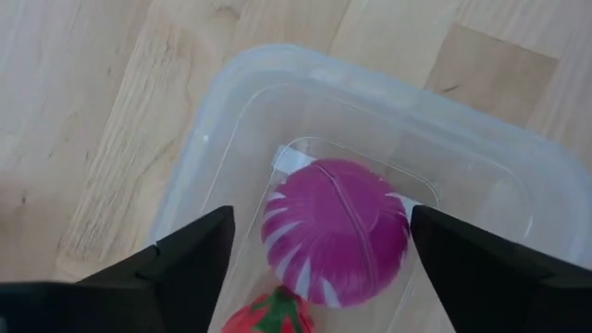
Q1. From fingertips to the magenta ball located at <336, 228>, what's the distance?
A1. 1.7 centimeters

